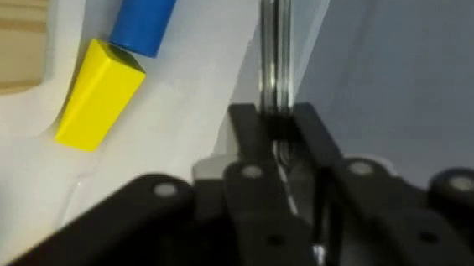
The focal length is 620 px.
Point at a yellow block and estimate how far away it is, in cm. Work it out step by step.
Location: (110, 79)
Edge pixels: (73, 89), (124, 108)
Span in pixels = √((124 − 73)² + (108 − 89)²) = 54 px
Physical span ≈ 3.4 cm
Depth = focal length × physical span ÷ span in pixels = 620 × 3.4 ÷ 54 = 39.0 cm
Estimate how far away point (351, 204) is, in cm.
11.5
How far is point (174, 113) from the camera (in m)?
0.441
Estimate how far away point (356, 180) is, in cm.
12.3
